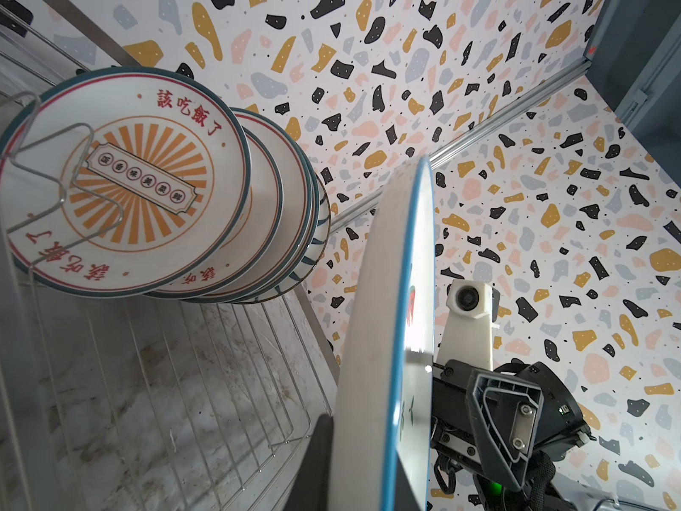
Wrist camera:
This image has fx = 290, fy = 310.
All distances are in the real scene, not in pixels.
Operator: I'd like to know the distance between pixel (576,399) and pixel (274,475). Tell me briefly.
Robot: My estimate is 26.9 inches.
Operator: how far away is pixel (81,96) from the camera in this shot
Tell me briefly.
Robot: About 9.5 inches.
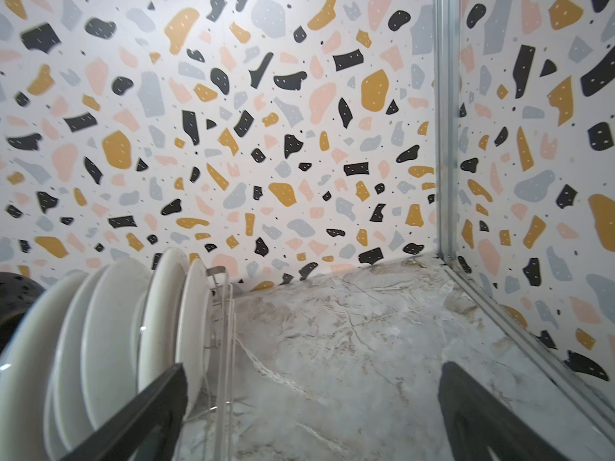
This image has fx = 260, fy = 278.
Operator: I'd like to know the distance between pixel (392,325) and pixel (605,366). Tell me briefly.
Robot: My estimate is 9.6 inches.
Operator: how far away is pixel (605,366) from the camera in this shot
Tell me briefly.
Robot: About 11.7 inches.
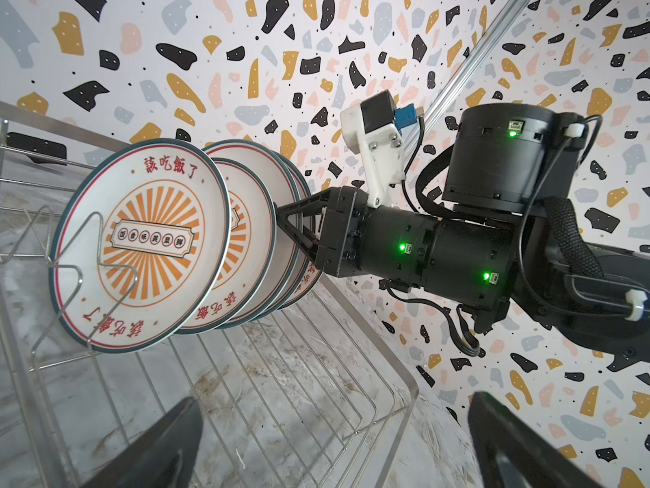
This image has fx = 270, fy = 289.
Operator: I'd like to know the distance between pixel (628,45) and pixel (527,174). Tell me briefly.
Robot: My estimate is 29.9 inches.
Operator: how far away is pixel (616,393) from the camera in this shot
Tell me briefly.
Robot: About 19.2 inches.
